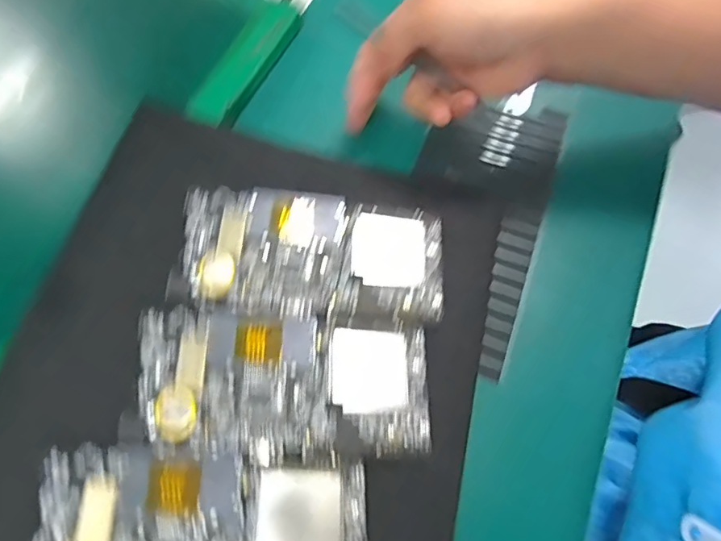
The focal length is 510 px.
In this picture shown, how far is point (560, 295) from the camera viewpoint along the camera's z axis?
33.0 cm

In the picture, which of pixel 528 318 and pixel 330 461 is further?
pixel 528 318

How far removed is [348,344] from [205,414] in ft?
0.275

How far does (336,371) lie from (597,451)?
14.6cm

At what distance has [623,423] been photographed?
33.3 cm

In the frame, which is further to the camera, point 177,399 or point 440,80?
point 440,80

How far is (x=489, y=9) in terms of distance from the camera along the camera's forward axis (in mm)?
276

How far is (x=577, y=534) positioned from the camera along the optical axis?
265 mm

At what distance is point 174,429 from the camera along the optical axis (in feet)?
0.826

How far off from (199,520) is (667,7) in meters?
0.351

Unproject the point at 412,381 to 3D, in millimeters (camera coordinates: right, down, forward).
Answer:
(28, 60, 280)

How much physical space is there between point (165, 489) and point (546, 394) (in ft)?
0.685

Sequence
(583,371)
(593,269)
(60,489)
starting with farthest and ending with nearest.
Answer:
(593,269) > (583,371) > (60,489)

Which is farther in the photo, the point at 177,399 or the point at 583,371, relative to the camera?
the point at 583,371

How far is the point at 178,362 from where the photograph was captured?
26.4cm

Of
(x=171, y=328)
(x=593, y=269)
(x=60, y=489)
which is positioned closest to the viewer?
(x=60, y=489)

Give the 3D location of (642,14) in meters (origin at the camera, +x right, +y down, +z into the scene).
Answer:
(0.146, -0.134, 0.281)

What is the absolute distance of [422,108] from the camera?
0.335m

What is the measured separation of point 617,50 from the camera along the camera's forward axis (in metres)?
0.296

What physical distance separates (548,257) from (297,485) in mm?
213

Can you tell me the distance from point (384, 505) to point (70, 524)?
0.149 m

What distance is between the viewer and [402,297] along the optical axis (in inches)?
11.85

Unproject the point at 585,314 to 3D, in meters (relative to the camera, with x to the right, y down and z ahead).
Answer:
(0.136, 0.027, 0.324)
